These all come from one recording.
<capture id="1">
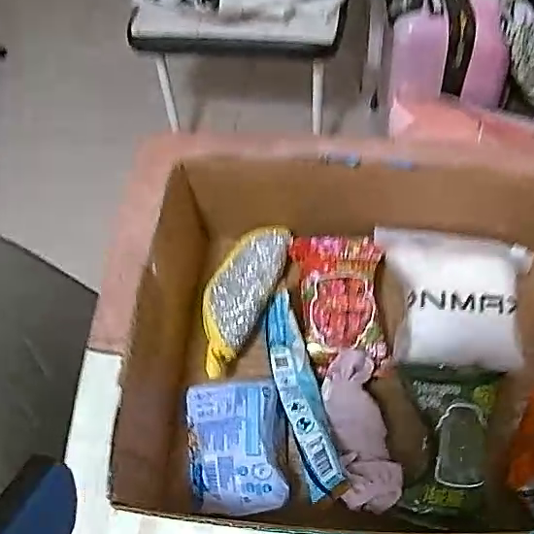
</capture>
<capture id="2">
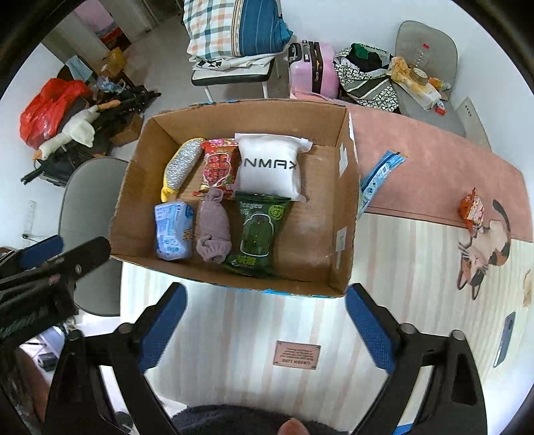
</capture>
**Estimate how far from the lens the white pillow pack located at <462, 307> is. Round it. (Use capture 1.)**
42cm

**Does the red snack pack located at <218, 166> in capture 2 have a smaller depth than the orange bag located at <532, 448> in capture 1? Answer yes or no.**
Yes

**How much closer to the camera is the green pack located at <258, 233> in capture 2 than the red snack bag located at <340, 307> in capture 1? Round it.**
17cm

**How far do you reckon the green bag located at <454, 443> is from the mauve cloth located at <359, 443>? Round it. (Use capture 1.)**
7cm

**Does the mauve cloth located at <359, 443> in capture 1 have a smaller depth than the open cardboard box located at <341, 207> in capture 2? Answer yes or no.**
No

